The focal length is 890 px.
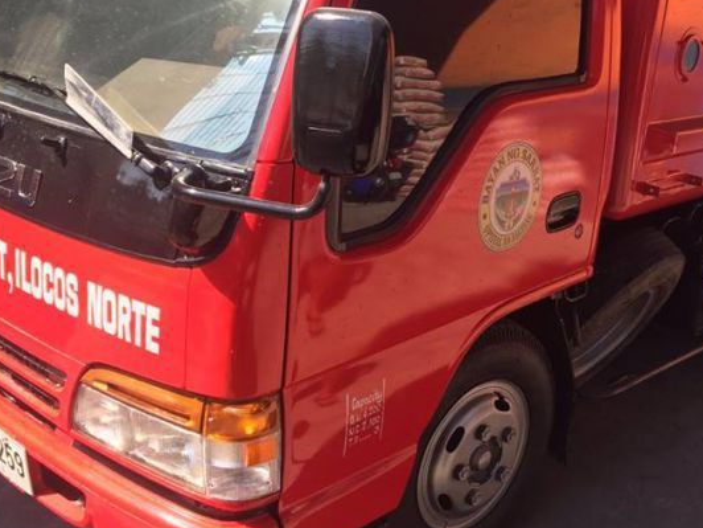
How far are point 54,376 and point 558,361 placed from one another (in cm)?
165

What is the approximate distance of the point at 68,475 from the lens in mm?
2249

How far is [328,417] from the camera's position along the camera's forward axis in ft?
7.13

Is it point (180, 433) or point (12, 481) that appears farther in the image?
point (12, 481)

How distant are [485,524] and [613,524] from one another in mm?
611

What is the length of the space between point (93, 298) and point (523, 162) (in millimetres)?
1204

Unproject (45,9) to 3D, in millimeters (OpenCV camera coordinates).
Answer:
(-823, -684, 2413)

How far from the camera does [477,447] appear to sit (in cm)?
282

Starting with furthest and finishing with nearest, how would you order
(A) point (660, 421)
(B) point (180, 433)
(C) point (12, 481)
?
(A) point (660, 421)
(C) point (12, 481)
(B) point (180, 433)

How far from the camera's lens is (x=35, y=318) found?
2.27 m

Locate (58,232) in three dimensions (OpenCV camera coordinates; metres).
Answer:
(-0.69, -0.08, 2.15)

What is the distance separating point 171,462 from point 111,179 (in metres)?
0.66

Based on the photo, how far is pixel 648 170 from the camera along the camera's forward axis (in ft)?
9.89

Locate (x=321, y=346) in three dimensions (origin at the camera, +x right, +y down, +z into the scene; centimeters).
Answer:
(-7, 19, 208)

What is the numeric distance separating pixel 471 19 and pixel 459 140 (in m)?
0.34

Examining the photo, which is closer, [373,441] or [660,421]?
[373,441]

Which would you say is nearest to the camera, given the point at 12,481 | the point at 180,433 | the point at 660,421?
the point at 180,433

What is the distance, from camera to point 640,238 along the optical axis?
343 centimetres

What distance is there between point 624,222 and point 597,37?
0.96m

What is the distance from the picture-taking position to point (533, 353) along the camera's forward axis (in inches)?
113

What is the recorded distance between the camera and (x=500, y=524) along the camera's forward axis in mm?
3083

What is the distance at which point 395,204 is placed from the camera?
219 cm
